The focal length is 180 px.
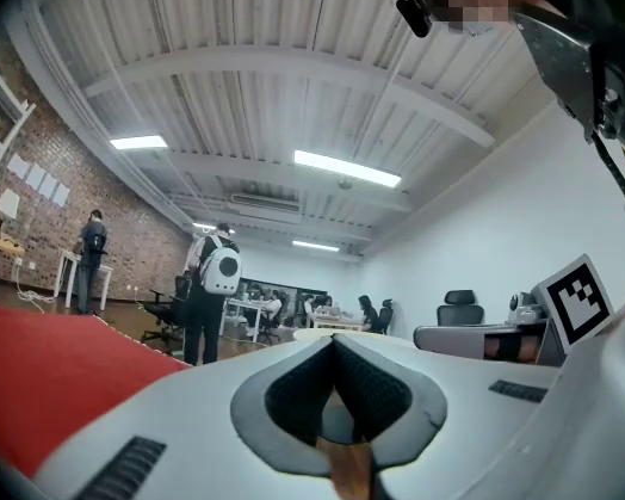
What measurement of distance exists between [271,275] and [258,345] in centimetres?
225.8

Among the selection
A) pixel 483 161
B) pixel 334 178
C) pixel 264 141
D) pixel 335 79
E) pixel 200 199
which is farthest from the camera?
pixel 200 199

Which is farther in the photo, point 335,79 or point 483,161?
point 483,161

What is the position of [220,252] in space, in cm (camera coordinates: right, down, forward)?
(-83.2, 2.6, 155.9)

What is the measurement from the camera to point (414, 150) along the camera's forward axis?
1920 mm

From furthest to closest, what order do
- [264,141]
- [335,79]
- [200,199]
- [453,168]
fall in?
[200,199] → [264,141] → [453,168] → [335,79]

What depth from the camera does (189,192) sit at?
3.848 m

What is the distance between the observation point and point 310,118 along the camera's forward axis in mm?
1837

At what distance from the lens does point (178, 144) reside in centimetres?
247.5

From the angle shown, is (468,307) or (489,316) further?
(468,307)

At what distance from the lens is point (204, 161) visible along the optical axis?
264.3 cm

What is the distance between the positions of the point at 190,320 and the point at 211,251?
68.9cm

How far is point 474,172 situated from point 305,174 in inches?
91.92

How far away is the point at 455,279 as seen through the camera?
5.761ft

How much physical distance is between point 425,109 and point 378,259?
327.3 centimetres

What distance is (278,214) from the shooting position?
3.665 m

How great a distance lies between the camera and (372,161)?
2.300 meters

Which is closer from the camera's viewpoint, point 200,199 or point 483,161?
point 483,161

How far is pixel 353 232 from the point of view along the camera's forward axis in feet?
14.278

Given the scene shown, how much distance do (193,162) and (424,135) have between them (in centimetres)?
348.3

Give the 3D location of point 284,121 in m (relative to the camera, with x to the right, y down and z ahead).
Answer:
(-0.380, -1.576, 1.927)

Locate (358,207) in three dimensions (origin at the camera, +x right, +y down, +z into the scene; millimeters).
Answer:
(933, -884, 3541)

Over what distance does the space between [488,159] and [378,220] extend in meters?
2.668
